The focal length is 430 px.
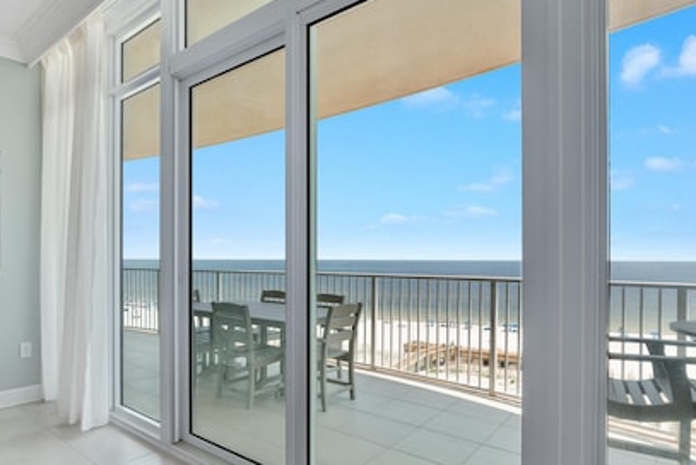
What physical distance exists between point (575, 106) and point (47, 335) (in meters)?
3.80

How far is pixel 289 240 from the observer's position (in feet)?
6.58

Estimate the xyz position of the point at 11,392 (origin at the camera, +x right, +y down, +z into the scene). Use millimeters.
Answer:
(-2727, 1291, 3148)

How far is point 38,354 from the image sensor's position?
3354mm

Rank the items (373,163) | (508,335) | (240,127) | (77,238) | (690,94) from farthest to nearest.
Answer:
1. (77,238)
2. (240,127)
3. (373,163)
4. (508,335)
5. (690,94)

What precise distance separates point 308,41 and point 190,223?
1284mm

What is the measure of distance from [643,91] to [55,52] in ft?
12.6

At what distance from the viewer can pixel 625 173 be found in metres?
1.32

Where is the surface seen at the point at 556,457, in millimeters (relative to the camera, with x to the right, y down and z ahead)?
(607, 668, 1299)

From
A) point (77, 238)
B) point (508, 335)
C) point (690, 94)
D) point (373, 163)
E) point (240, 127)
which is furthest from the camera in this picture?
point (77, 238)

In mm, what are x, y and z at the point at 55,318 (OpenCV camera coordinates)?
(-2379, 701, 3230)

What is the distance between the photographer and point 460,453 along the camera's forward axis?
181cm

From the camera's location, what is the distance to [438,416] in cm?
198

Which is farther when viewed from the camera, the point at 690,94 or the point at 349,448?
the point at 349,448

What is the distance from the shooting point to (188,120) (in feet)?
8.54

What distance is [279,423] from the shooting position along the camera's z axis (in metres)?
2.22

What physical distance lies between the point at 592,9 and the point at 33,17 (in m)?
3.59

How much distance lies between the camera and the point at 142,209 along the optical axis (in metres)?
2.93

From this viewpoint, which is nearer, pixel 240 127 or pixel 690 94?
pixel 690 94

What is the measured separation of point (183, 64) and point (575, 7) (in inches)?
79.4

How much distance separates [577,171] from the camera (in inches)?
52.2

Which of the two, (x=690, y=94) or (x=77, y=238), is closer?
(x=690, y=94)

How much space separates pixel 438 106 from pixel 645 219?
82cm
